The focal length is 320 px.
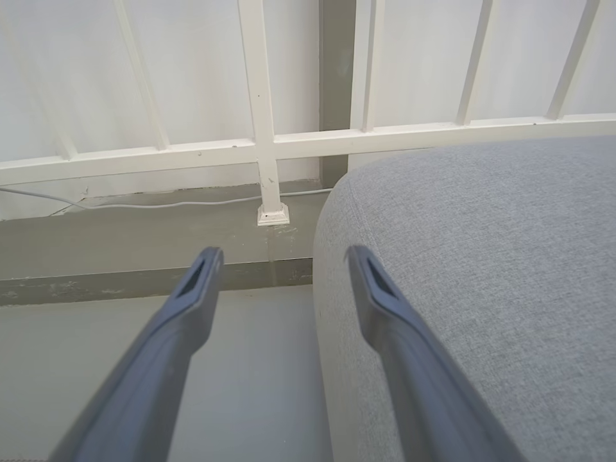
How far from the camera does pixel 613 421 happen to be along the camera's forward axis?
130 millimetres

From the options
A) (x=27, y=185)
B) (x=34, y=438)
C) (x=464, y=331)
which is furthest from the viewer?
(x=27, y=185)

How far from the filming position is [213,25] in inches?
26.41

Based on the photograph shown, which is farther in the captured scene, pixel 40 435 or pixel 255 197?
pixel 255 197

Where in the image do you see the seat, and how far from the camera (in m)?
[536,256], 0.200 m

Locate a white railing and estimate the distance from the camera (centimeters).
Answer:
[261,147], 59.7 centimeters

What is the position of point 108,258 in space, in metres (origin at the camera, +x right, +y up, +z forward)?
(-0.411, -0.058, 0.605)

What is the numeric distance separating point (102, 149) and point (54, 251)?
31.3 cm

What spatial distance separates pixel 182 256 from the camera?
609 mm

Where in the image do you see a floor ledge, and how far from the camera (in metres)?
(88, 282), 0.577 metres

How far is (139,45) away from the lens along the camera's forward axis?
484mm

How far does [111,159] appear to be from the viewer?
1.876ft

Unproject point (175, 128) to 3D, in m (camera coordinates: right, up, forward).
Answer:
(-0.347, 0.269, 0.790)

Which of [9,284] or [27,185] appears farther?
[27,185]

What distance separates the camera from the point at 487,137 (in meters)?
0.632

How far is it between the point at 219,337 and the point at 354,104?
0.598m

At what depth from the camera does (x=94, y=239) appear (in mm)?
660

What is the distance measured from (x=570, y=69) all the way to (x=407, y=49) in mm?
310

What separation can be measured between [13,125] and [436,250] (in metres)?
1.017

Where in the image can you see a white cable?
(153, 206)

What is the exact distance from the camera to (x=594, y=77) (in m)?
0.734
